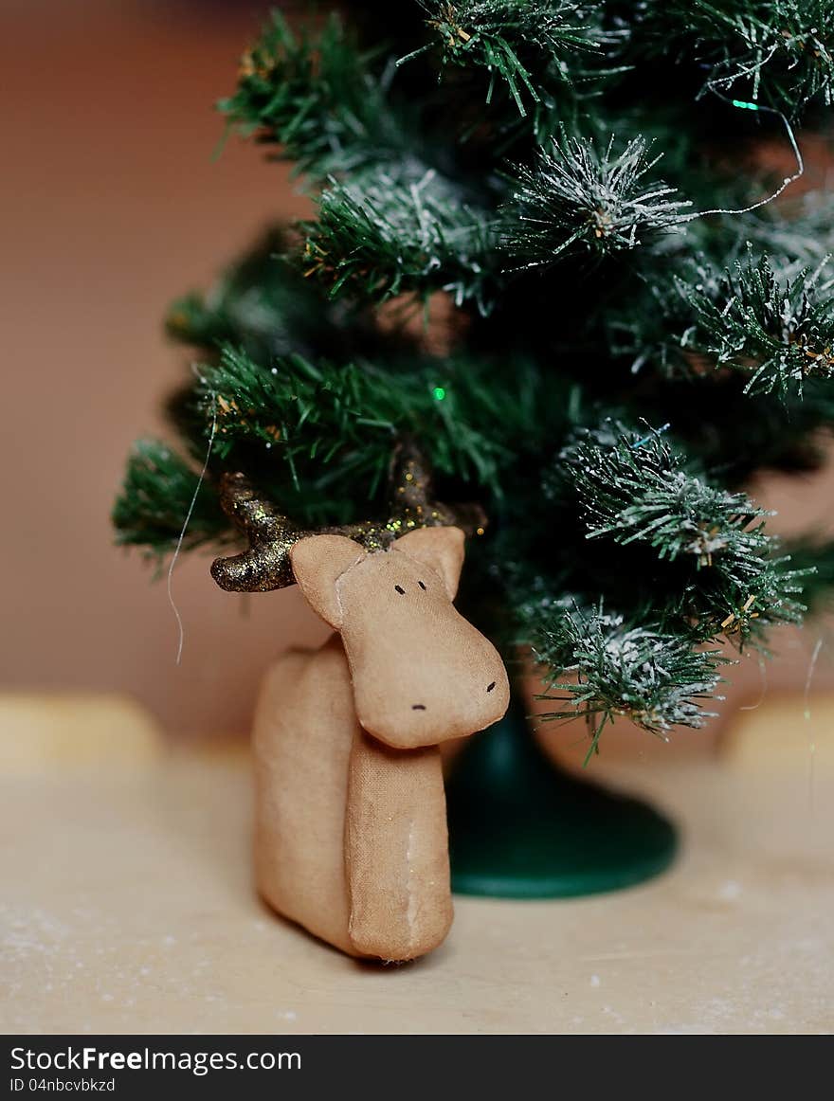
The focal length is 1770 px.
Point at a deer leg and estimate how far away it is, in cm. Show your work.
Location: (395, 851)
Endpoints: (387, 746), (400, 959)
Span in pixels = sqrt((400 - 387)**2 + (959 - 746)**2) = 213 px
Real span ~ 5.7 cm
Distance from the camera = focal length * real span / span in pixels = 1770 * 5.7 / 213 = 47.4 cm
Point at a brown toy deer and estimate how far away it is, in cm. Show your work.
Location: (363, 728)
Endpoints: (363, 952), (402, 468)
Span in pixels = sqrt((402 - 363)**2 + (952 - 468)**2) = 486 px
Real span ~ 13.1 cm
Distance from the camera = focal length * real span / span in pixels = 1770 * 13.1 / 486 = 47.7 cm
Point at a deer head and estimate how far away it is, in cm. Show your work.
Location: (384, 605)
Endpoints: (243, 476), (492, 722)
Span in pixels = sqrt((492 - 243)**2 + (722 - 476)**2) = 350 px
Real span ~ 9.4 cm
Distance from the camera = focal length * real span / span in pixels = 1770 * 9.4 / 350 = 47.5 cm
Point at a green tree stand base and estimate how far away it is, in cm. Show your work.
Location: (543, 824)
Endpoints: (446, 789), (666, 867)
Span in pixels = sqrt((666 - 446)**2 + (867 - 789)**2) = 233 px
Real span ~ 7.5 cm
Distance from the camera = focal length * real span / span in pixels = 1770 * 7.5 / 233 = 57.0 cm
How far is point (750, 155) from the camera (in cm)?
55.5
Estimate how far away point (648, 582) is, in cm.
50.8
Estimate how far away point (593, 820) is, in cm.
57.4
